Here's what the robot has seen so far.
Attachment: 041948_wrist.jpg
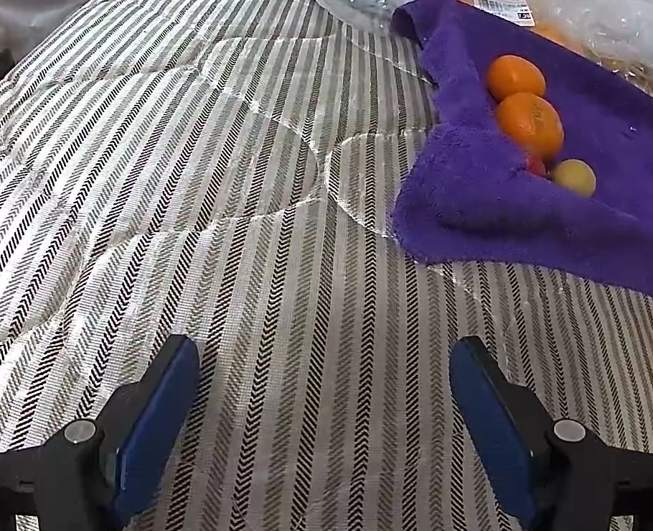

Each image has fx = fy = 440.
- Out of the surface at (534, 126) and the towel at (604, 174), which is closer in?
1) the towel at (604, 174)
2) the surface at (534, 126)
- 2)
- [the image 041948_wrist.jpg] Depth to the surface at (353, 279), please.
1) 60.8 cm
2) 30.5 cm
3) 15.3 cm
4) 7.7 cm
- 3)
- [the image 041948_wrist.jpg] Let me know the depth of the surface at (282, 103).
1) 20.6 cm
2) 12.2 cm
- 1)
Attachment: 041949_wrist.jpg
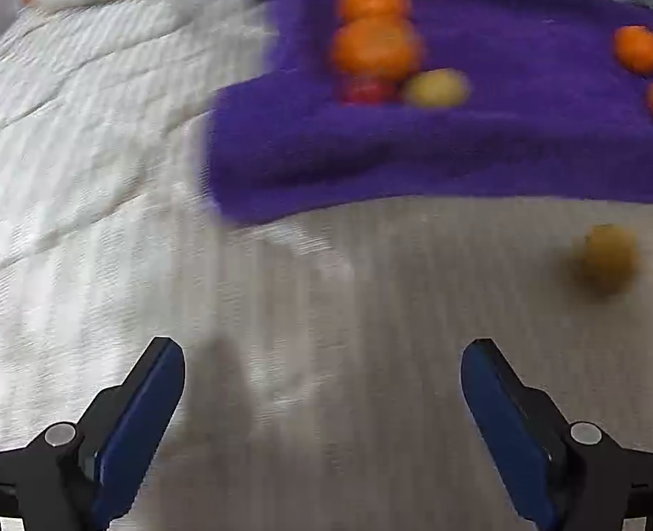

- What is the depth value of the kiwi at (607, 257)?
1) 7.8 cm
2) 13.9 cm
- 2)
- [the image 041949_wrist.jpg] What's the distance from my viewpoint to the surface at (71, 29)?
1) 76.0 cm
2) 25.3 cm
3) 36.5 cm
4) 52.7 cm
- 2)
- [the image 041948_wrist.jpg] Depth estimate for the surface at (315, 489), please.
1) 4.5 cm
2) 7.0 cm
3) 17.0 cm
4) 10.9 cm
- 4)
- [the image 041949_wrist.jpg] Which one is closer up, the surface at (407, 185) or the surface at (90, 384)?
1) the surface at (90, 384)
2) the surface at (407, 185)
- 1)
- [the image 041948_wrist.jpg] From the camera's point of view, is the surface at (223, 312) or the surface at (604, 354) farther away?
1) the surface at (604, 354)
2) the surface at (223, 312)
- 1)
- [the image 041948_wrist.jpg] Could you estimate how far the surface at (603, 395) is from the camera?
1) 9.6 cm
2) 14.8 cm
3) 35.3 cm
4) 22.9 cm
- 2)
